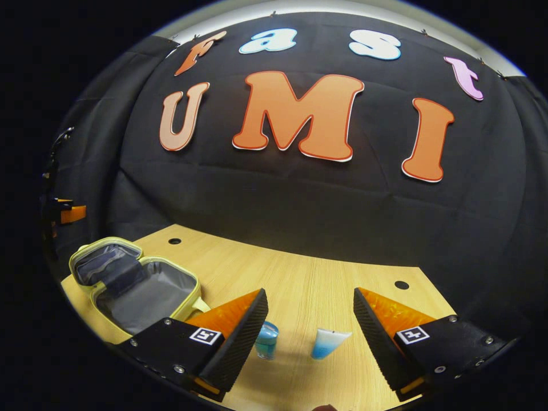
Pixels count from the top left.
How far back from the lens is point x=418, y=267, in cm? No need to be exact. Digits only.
47

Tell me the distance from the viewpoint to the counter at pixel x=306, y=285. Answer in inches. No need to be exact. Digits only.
17

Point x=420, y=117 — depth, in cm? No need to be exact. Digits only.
33

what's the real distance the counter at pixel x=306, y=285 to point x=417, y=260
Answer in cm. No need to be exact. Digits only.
41

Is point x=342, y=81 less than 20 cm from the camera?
no

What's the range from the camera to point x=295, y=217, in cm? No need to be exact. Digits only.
54

